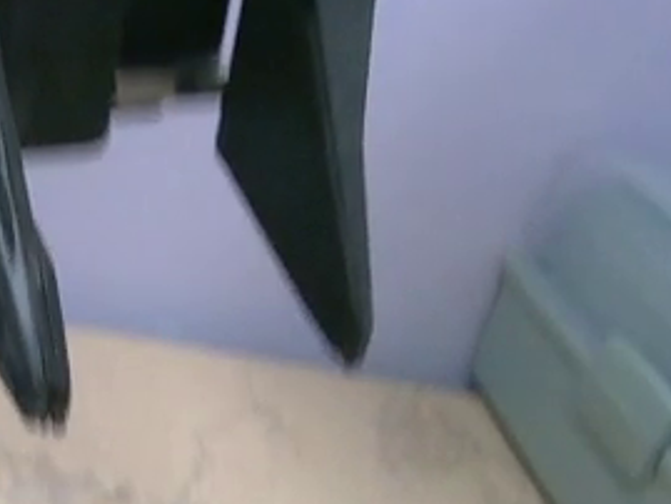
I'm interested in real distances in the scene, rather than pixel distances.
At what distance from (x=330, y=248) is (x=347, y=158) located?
0.02 meters

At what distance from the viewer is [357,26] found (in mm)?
211

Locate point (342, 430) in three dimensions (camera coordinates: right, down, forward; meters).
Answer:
(0.004, 0.127, 0.774)

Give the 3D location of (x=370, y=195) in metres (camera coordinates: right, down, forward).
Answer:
(0.023, -0.041, 0.833)

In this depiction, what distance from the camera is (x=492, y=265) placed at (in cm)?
89.1

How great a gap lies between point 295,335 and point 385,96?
0.636 ft

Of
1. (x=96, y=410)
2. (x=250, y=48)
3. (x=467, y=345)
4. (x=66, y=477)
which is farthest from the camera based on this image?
(x=467, y=345)

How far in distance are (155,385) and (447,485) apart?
8.45 inches

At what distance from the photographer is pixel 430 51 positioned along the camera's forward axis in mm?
794

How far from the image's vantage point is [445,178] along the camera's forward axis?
2.769 feet

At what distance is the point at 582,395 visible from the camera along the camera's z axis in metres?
0.76

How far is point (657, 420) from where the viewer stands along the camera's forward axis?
681 mm

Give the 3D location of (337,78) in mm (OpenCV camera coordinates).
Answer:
(0, -32, 208)

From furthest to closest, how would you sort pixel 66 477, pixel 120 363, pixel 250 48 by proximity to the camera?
1. pixel 120 363
2. pixel 66 477
3. pixel 250 48

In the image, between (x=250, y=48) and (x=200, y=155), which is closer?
(x=250, y=48)

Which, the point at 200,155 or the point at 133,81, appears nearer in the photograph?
the point at 133,81

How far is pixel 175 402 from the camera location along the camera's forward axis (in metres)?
0.72

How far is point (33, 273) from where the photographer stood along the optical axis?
0.578ft

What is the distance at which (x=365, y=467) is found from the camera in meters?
0.74

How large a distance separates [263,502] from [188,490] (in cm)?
4.9

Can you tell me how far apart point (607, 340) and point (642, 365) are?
0.04 m

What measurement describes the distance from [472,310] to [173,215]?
270 millimetres

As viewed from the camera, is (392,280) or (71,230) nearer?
(71,230)
